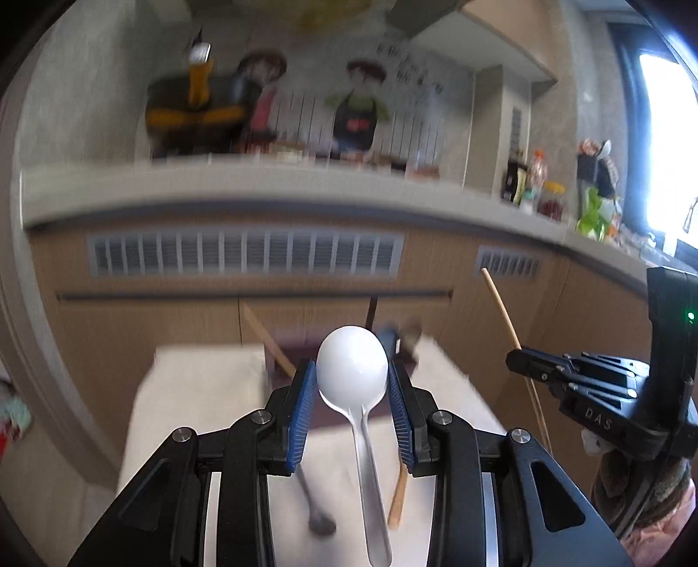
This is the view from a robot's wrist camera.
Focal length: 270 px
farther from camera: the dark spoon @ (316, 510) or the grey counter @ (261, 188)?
That would be the grey counter.
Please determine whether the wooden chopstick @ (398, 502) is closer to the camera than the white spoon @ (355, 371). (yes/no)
No.
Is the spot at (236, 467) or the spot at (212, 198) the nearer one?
The spot at (236, 467) is in front.
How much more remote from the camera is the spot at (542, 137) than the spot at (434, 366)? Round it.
Roughly 12 inches farther from the camera.
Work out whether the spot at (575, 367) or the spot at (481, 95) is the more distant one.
The spot at (481, 95) is deeper.
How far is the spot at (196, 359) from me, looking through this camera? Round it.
Close to 16 inches.
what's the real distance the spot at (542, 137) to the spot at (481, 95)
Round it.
They're about 13 inches apart.
